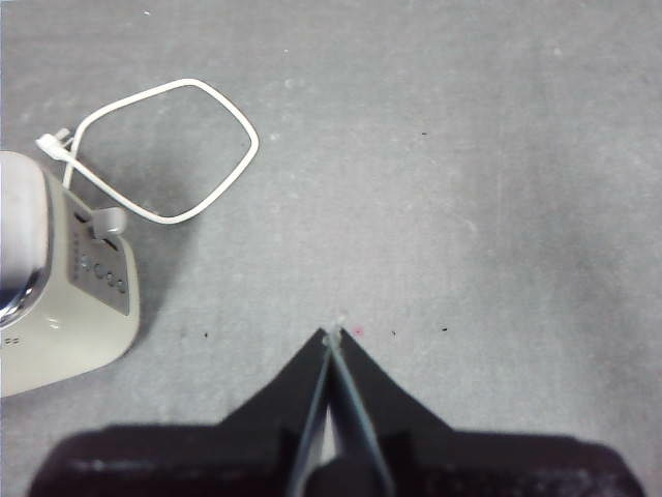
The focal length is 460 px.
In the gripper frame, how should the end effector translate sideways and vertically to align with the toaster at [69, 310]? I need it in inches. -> left: 8.3 in, down: 4.2 in
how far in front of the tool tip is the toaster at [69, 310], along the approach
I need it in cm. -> 21.2 cm
